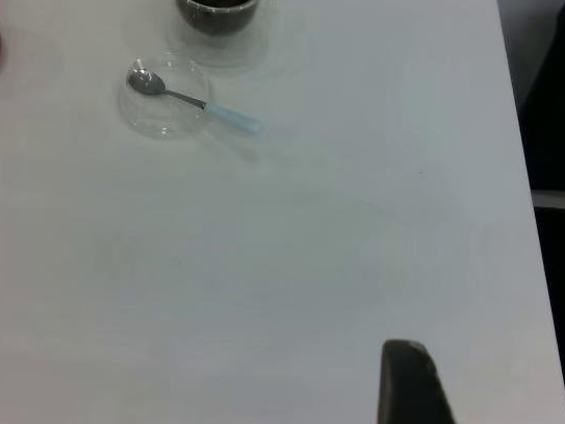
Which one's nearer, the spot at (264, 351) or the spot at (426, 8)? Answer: the spot at (264, 351)
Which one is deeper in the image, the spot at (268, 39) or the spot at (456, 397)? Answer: the spot at (268, 39)
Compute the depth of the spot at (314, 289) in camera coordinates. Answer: 50 centimetres
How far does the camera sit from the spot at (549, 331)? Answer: 51 centimetres
